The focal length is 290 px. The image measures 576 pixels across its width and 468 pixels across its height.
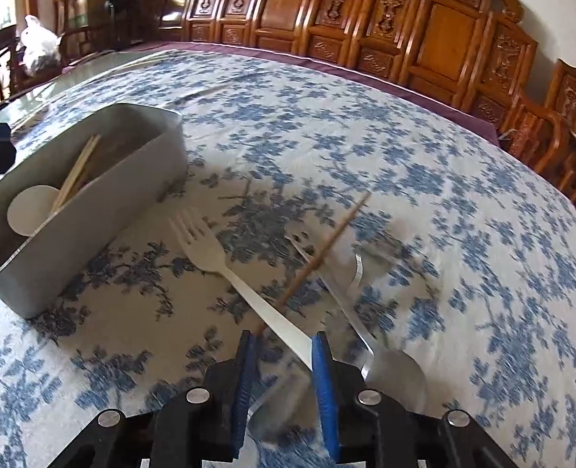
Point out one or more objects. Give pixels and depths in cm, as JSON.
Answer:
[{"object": "white fork", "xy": [265, 310], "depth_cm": 16.9}]

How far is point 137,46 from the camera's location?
125.9 centimetres

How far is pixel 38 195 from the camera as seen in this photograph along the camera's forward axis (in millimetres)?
189

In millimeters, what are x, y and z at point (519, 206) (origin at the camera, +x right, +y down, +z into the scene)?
(322, -50, 315)

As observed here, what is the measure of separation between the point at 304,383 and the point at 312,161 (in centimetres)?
21.5

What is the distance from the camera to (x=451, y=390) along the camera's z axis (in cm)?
14.6

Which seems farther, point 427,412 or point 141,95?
point 141,95

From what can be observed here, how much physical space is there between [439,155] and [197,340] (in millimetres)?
368

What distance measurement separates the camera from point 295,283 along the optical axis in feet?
0.624

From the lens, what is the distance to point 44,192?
0.636 feet

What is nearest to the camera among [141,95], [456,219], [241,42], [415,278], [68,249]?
[68,249]

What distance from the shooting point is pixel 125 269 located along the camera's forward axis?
0.182 m

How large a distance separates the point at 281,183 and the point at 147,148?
12.0 centimetres

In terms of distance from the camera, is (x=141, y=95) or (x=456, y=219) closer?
(x=456, y=219)

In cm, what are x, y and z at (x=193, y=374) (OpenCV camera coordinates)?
(-5.2, 7.6, 14.1)

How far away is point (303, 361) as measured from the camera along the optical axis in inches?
5.77

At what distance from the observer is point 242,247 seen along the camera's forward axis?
0.676ft
